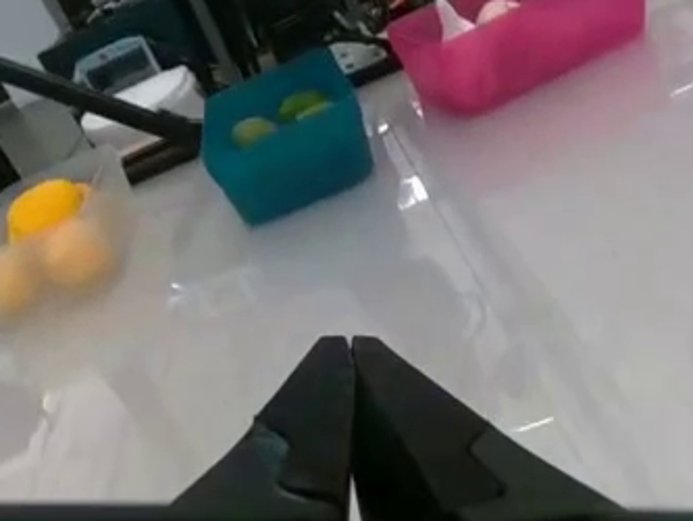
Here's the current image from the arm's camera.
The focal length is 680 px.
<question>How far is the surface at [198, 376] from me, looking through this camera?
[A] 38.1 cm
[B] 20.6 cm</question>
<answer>A</answer>
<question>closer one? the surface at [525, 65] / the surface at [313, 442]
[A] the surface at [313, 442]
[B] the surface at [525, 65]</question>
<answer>A</answer>
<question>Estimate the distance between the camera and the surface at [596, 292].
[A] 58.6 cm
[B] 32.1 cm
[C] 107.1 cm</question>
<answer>B</answer>
